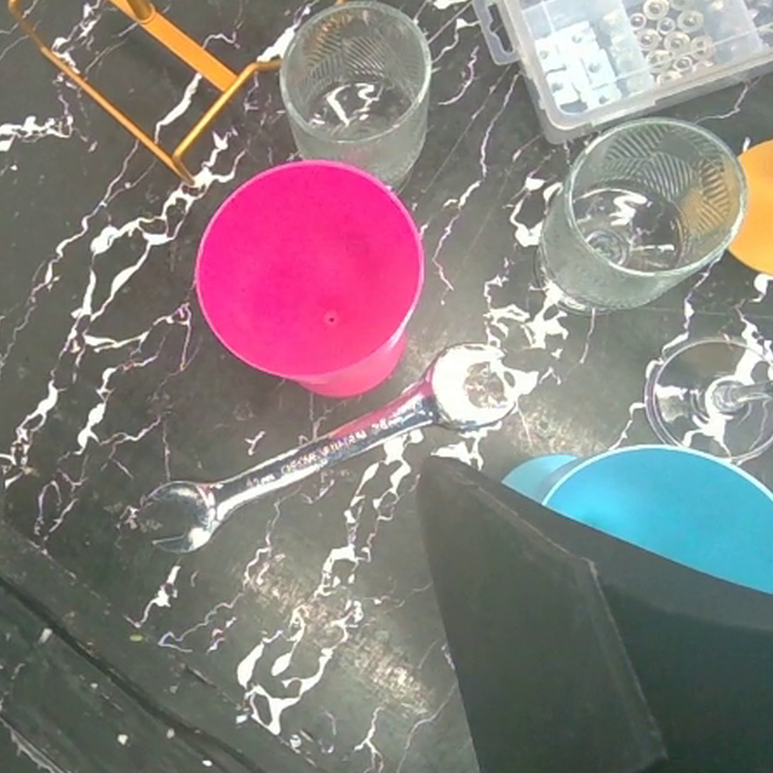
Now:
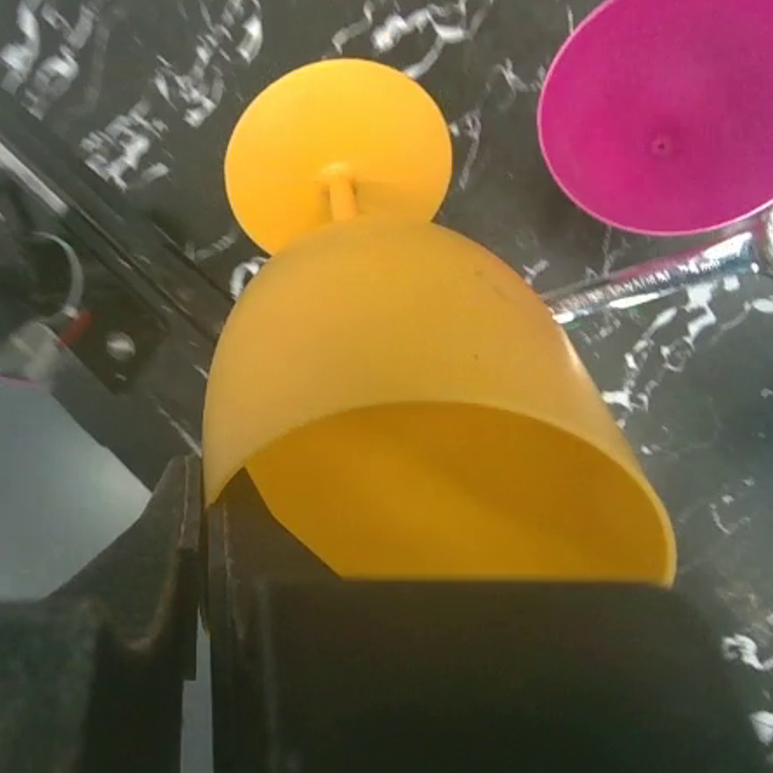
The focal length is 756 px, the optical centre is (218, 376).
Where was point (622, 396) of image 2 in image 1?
[348, 551]
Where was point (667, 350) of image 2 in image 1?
[378, 502]
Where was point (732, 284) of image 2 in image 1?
[417, 436]
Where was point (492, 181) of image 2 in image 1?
[207, 363]
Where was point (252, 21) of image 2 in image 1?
out of view
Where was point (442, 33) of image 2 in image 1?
[149, 238]
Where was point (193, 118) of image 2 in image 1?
out of view
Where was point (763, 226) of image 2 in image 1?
[429, 385]
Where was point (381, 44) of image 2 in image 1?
[96, 248]
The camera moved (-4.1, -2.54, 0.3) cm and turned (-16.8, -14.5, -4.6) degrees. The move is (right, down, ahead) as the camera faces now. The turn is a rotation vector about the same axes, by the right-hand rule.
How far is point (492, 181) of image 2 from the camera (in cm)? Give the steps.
In image 1: (207, 363)
Lens distortion: small
Without the rotation = (207, 363) rotated by (16.8, 14.5, 4.6) degrees = (418, 136)
Disparity in x = 418 - 492 = -74 px
Pixels from centre = 418 - 218 = 200 px
Depth = (focal length * move right - pixels from centre * move ahead) / disparity = (756 * (-4.1) - 200 * 0.3) / (-74) = (-3099.6 - 60) / (-74) = -3159.6 / (-74) = 42.7 cm
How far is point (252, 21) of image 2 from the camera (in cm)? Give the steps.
In image 1: out of view, so can't triangulate
Depth ≈ 47.2 cm
